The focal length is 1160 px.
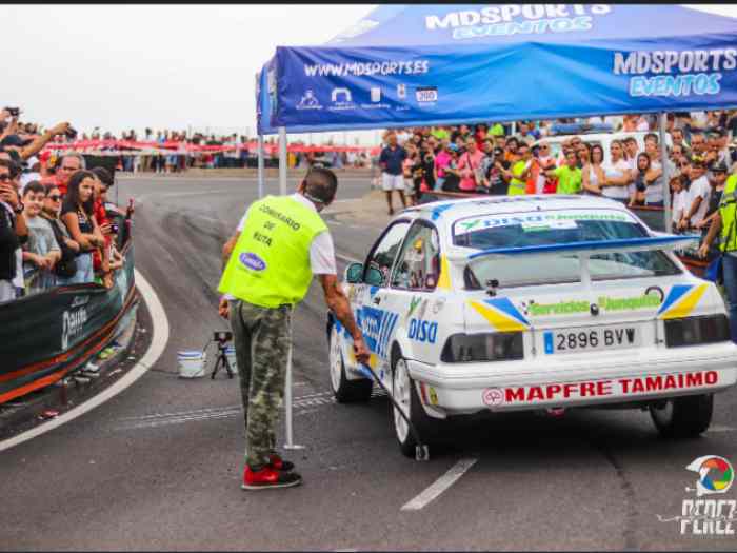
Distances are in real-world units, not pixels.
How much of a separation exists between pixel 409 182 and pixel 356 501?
67.4ft

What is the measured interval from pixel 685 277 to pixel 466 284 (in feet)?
4.68

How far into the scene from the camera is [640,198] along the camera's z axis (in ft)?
53.7

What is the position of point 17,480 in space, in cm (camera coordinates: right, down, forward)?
(-224, 130, 740)

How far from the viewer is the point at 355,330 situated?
23.4ft

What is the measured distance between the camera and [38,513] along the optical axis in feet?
21.4

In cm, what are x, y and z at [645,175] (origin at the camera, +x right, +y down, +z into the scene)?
(388, -141, 1623)

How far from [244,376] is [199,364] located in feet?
14.1

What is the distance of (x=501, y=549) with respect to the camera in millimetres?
5371

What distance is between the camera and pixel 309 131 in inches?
375

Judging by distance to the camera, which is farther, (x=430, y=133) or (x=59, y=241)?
(x=430, y=133)

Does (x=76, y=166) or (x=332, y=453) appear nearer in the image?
(x=332, y=453)

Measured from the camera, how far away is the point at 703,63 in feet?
34.9

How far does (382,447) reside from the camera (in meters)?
8.05

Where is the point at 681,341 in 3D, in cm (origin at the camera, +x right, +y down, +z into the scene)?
(195, 41, 723)

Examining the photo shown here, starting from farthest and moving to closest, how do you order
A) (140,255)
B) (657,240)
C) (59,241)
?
(140,255), (59,241), (657,240)

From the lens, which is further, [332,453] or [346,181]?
[346,181]

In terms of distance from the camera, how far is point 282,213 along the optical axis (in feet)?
23.0

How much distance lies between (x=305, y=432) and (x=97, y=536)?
3.00 m

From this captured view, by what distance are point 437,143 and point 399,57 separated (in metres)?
16.7

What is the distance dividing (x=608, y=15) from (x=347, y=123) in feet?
9.87

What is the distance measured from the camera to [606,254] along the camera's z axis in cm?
782

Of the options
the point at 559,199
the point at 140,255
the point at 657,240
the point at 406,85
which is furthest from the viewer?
the point at 140,255
